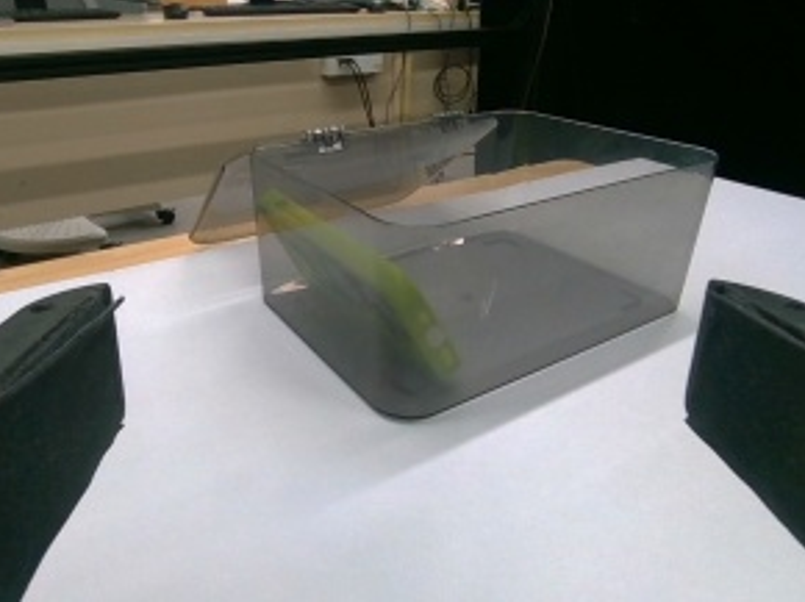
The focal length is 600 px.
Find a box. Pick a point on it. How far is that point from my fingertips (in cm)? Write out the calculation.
Where the fingertips would meet: at (395, 303), depth: about 11.2 cm
Box: at (476, 237), depth: about 24.9 cm
Ahead = object depth - fingertip depth = 24.9 - 11.2 = 13.7 cm
Right of the fingertips: about 4.7 cm
Down from the fingertips: about -1.9 cm
Distance = sqrt(ahead^2 + right^2 + down^2) = sqrt(13.7^2 + 4.7^2 + (-1.9)^2) = 14.6 cm
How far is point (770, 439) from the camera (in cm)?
8.0
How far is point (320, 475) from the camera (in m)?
0.250
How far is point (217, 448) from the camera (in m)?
0.266
